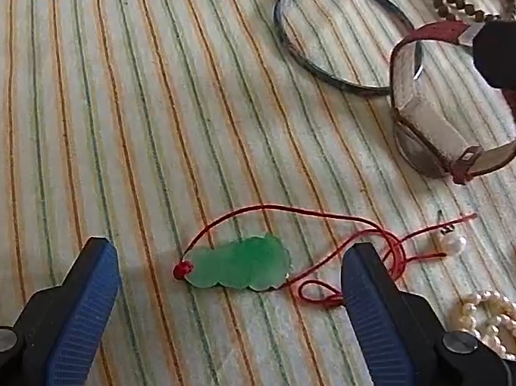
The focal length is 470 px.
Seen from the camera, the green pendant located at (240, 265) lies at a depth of 5 inches.
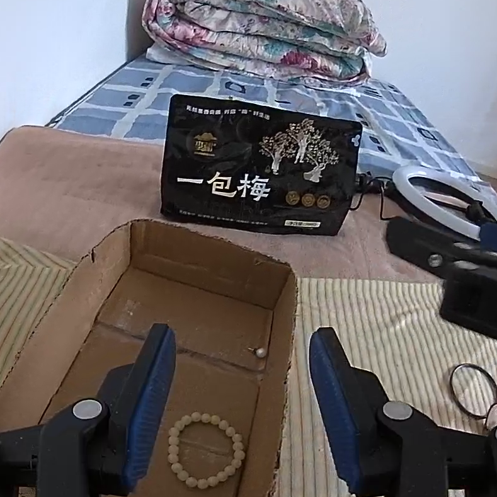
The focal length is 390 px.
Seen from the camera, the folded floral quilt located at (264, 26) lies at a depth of 41 inches.
